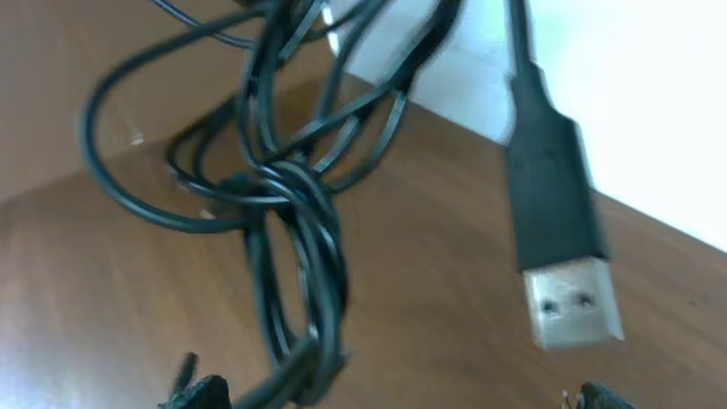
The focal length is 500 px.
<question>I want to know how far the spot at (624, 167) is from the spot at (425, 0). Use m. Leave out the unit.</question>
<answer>0.371</answer>
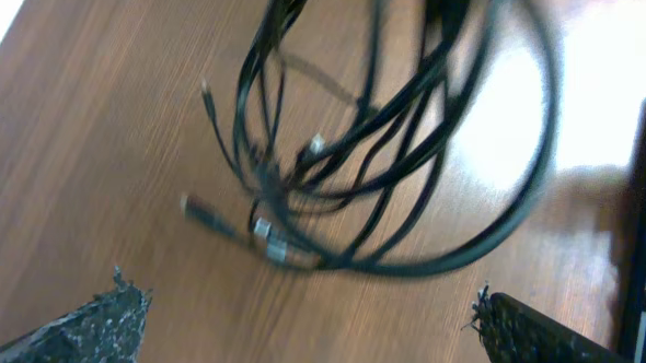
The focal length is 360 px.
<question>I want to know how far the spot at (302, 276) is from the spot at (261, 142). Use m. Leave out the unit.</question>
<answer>0.149</answer>
